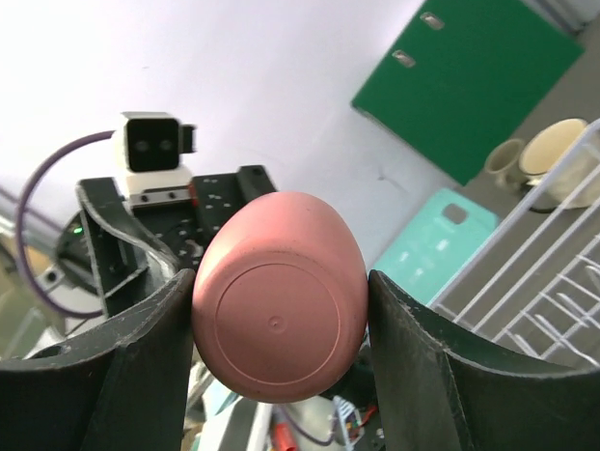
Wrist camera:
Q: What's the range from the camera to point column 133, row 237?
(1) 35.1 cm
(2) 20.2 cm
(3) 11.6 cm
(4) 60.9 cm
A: 2
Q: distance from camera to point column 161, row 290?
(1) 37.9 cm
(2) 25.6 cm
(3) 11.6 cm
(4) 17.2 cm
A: 3
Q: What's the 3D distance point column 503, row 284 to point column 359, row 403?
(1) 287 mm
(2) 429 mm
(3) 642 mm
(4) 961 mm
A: 1
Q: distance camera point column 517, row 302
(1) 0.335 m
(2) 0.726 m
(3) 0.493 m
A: 3
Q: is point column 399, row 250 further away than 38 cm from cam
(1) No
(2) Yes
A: 2
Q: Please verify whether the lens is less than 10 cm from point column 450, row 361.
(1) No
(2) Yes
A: 2
